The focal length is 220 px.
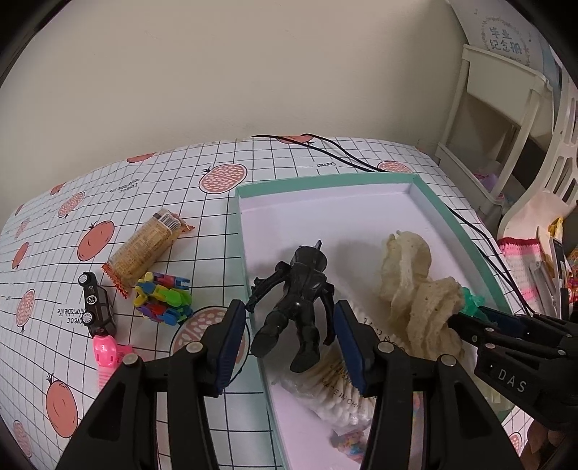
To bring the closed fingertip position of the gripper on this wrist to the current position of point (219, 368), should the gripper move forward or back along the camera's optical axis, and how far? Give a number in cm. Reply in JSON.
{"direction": "back", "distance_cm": 6.1}

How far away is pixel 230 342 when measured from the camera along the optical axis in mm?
84

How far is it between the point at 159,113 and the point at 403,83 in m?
0.485

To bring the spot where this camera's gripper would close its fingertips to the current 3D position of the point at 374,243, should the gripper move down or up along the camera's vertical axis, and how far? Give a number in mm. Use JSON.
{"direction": "up", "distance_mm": 39}

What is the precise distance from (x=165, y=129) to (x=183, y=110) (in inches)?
2.17

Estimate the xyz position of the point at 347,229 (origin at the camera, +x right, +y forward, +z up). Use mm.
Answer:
(60, 219, 20)

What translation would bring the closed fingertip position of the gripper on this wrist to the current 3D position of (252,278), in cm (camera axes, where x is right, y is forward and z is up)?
(-2.9, 5.1, 1.0)

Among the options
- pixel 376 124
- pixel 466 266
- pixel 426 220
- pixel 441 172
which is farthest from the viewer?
pixel 376 124

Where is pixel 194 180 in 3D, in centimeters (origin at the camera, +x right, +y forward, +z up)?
(-12.7, 27.5, 9.3)

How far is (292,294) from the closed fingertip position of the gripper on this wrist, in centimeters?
0.9

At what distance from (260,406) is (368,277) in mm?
136

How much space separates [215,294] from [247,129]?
0.340m

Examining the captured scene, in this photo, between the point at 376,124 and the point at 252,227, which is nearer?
the point at 252,227

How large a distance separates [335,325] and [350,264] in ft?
0.307

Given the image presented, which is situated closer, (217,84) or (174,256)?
(174,256)

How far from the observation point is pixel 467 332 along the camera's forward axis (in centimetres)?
11.0

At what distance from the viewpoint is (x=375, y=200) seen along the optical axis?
25.0 centimetres

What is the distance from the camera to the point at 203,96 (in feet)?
1.034

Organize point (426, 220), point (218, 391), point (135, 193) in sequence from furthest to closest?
point (135, 193) → point (426, 220) → point (218, 391)

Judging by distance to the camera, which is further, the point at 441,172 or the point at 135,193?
the point at 441,172

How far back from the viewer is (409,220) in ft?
0.761

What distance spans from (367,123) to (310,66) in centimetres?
16.7

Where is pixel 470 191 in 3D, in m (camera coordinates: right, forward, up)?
(0.371, 0.326, 0.115)

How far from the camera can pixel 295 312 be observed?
0.403 feet

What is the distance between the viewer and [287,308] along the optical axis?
12.3 cm

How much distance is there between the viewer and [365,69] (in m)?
0.294

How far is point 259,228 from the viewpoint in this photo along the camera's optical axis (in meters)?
0.216
